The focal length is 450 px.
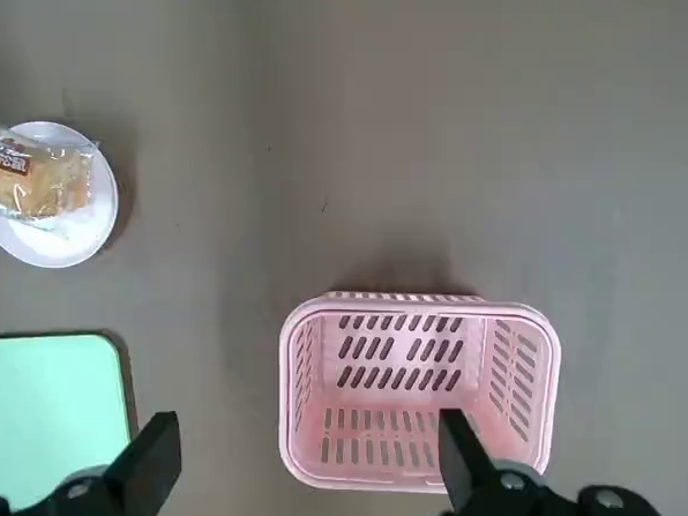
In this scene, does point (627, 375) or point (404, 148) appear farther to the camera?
point (627, 375)

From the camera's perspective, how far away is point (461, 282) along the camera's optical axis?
0.58 metres

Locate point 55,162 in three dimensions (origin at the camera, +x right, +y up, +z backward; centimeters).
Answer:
(-32.4, 10.8, -49.3)

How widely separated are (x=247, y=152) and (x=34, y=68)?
0.953ft

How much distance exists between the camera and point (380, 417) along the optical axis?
579 mm

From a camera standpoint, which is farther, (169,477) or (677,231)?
(677,231)

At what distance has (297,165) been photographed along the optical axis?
56.3cm

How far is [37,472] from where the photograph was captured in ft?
2.08

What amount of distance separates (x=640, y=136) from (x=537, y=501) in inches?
23.28

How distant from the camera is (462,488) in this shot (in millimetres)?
111

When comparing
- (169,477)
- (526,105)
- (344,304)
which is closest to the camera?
(169,477)

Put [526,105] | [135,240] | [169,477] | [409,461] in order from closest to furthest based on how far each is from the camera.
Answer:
[169,477] → [409,461] → [526,105] → [135,240]

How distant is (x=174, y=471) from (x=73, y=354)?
577mm

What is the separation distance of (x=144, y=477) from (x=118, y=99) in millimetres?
563

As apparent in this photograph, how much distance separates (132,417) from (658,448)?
2.373ft

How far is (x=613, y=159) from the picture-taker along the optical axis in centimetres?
55.2

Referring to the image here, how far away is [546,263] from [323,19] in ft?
1.35

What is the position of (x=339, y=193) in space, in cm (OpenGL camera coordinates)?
(-0.5, 8.2, -56.7)

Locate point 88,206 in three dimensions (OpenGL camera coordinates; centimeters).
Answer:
(-33.3, 6.8, -57.4)

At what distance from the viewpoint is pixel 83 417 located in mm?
620

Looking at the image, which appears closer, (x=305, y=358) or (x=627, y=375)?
(x=305, y=358)

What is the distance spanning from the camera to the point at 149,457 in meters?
0.12

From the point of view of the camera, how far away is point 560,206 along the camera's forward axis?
22.13 inches
